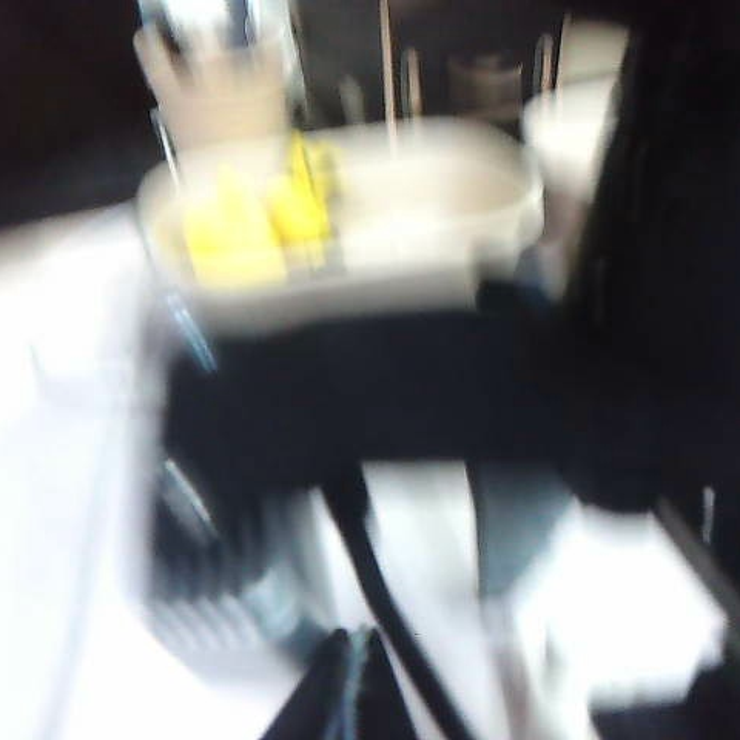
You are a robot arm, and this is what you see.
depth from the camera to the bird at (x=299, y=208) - 13.1 inches
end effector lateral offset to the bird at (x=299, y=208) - left by 2.1 inches
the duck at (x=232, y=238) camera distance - 12.0 inches
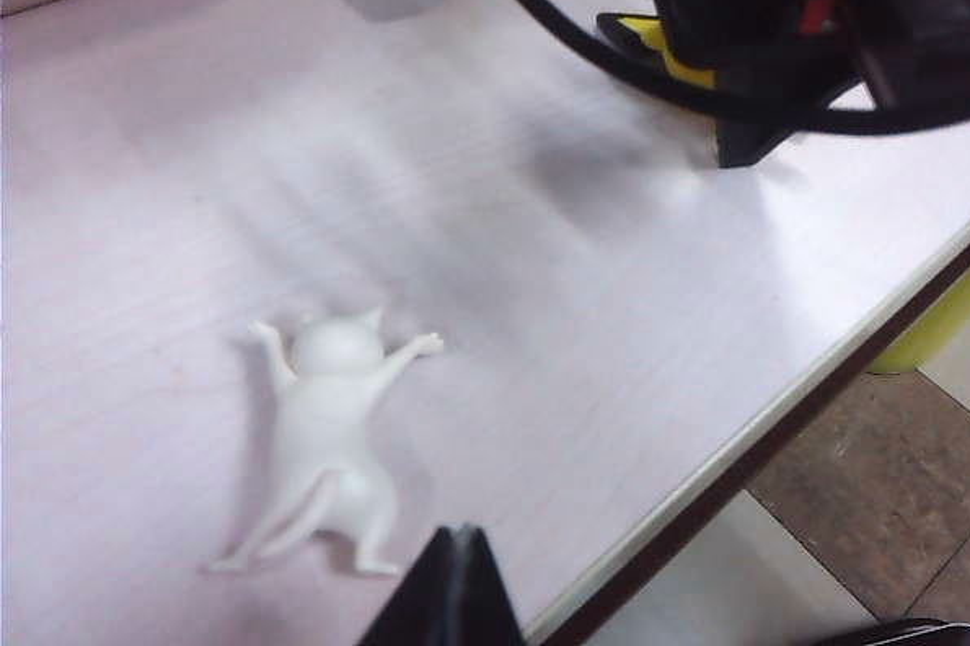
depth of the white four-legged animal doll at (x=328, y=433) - 5.8 inches
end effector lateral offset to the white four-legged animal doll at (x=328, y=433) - left by 1.3 inches
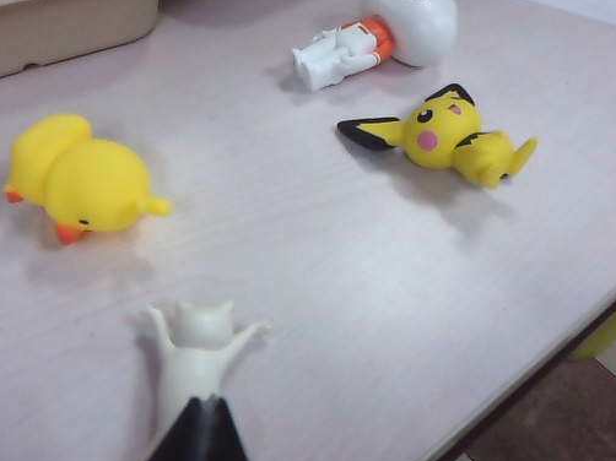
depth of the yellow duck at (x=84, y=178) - 7.6 inches
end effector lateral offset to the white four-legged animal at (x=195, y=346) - left by 0.5 inches
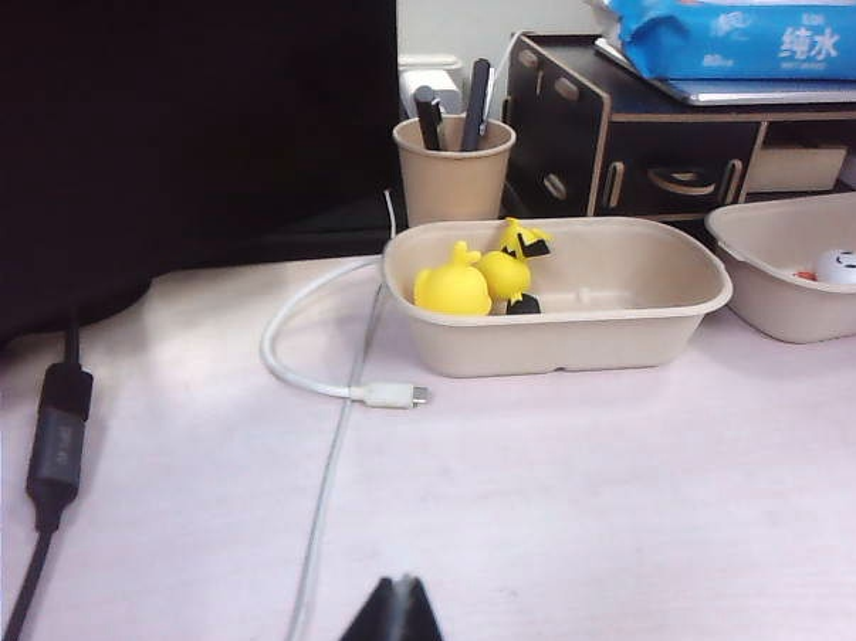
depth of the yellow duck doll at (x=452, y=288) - 13.0 inches
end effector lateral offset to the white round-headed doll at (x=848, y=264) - right by 8.9 inches
